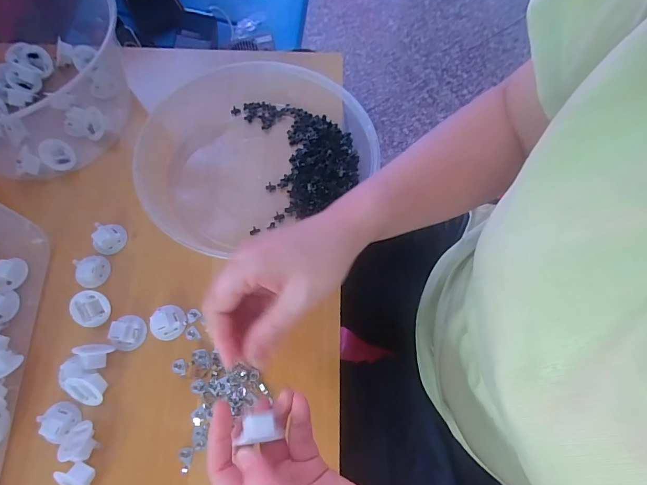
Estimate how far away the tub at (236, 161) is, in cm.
37.6
